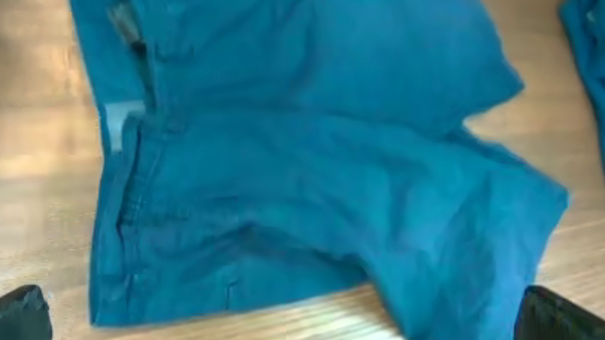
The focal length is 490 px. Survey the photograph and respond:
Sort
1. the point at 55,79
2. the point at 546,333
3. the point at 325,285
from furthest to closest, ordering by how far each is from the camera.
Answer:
the point at 325,285
the point at 55,79
the point at 546,333

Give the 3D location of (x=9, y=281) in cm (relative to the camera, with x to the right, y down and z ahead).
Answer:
(-19.2, 7.3, 31.4)

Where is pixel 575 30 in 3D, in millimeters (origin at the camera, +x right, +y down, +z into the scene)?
(387, -198, 681)

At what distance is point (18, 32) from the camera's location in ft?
1.152

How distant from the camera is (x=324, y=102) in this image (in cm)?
44.4

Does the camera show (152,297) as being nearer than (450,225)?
Yes

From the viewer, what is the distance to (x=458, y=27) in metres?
0.570

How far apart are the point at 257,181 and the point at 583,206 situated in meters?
0.452

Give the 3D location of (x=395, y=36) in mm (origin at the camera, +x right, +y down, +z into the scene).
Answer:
(100, -144, 518)

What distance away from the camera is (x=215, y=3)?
1.387 ft

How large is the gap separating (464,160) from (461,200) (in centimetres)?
3.7

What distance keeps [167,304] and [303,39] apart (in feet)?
0.867

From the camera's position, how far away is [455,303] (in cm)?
43.1

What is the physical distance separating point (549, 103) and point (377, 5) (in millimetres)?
276

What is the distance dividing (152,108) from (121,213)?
97 millimetres

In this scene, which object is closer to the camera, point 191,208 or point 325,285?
point 191,208

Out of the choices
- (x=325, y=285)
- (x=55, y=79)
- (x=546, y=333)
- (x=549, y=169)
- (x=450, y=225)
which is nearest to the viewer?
(x=546, y=333)

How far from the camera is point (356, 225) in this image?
1.262ft

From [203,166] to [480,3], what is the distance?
0.444m

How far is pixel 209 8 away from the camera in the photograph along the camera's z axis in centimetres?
42.0

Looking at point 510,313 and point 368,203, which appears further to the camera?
point 510,313

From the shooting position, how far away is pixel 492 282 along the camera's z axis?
1.415 feet

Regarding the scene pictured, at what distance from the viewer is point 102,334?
33.2cm
